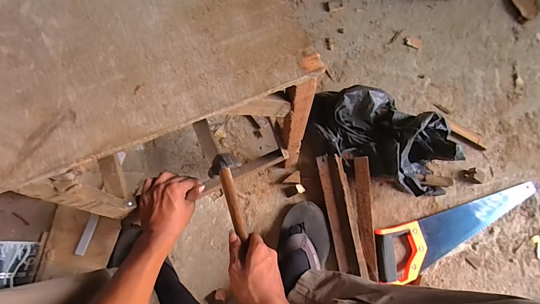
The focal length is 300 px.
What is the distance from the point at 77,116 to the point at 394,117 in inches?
25.74

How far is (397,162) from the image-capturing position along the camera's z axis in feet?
2.091

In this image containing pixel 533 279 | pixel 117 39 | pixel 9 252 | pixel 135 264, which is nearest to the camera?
pixel 117 39

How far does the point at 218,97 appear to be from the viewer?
0.296 metres

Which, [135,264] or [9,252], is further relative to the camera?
[9,252]

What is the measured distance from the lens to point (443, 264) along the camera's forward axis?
2.214ft

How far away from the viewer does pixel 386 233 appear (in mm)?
639

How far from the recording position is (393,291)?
0.447 m

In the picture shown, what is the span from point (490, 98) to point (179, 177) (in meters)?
0.808

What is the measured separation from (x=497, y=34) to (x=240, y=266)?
0.958m

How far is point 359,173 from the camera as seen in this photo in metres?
0.658

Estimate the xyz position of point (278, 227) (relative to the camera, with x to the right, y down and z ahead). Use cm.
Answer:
(2.0, 17.0, 66.7)

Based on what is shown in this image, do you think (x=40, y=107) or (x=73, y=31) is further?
(x=73, y=31)

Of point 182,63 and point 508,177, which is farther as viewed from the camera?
point 508,177

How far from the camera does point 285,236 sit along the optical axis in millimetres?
603

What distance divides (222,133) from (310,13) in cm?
45.1

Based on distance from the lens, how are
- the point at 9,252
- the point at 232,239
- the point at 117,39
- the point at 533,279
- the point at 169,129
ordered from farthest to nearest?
the point at 533,279 > the point at 9,252 > the point at 232,239 > the point at 117,39 > the point at 169,129

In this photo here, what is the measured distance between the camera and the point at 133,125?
0.934ft

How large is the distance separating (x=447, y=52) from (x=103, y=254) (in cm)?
100.1

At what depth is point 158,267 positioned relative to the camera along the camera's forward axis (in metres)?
0.419

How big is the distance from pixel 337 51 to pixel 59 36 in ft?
2.218

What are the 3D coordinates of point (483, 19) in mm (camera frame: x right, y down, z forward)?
(626, -388, 869)

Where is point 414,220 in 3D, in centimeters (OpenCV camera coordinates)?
(32.4, 15.3, 66.4)
